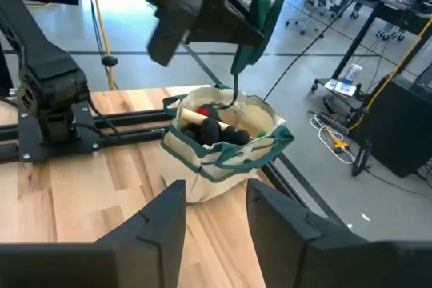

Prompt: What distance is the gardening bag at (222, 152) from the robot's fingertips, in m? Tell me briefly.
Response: My estimate: 0.245 m.

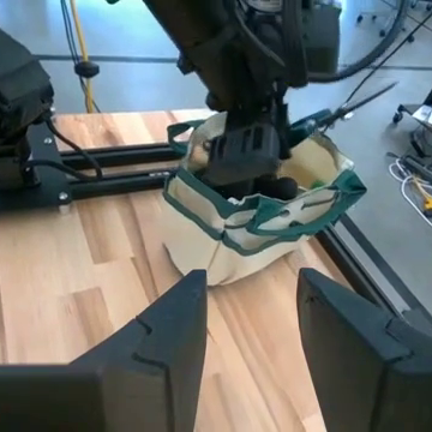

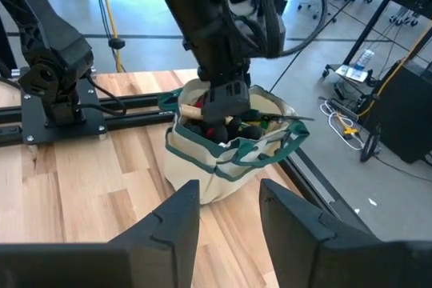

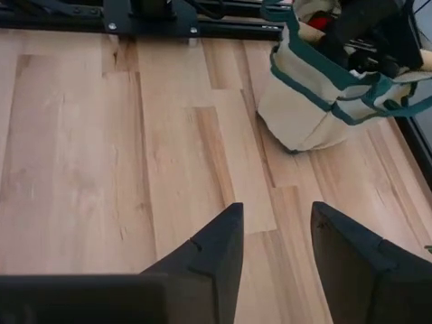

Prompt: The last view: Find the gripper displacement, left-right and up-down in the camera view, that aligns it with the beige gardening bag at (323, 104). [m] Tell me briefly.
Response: It needs 0.061 m right and 0.008 m up.

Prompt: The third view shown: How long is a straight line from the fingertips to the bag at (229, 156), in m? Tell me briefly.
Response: The gap is 0.214 m.

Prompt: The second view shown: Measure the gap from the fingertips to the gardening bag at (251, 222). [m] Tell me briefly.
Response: Looks like 0.238 m.

